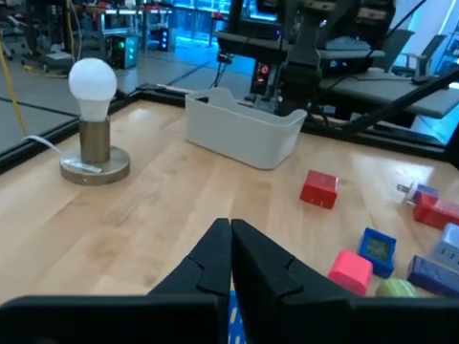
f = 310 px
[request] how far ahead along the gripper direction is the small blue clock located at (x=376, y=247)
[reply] Roughly 8.3in
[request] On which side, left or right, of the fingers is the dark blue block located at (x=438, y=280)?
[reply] Right
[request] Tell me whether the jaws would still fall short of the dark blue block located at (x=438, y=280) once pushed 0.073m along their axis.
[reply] Yes
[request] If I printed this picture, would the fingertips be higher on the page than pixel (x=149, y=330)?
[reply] Yes
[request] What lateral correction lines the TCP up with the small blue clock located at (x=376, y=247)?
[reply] Right: 7.6in
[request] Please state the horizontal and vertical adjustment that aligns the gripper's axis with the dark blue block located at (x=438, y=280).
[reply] Right: 9.1in and down: 6.0in
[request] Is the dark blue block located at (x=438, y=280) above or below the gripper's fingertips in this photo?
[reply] Below
